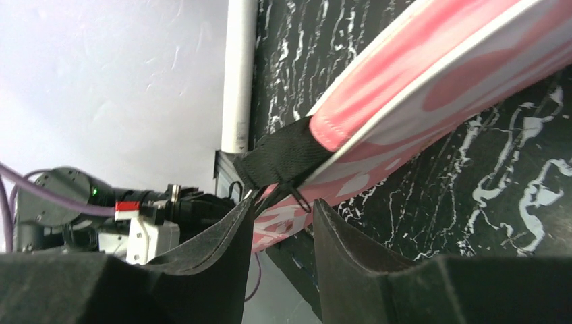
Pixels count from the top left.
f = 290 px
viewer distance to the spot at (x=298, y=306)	0.587 metres
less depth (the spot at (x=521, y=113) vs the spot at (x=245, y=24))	The spot at (x=521, y=113)
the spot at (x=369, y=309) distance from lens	0.054 metres
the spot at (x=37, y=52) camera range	0.621 metres
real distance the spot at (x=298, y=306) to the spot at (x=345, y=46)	0.493 metres
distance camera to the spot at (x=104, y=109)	0.724 metres
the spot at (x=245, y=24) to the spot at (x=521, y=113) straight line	0.556 metres
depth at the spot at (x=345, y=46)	0.444 metres
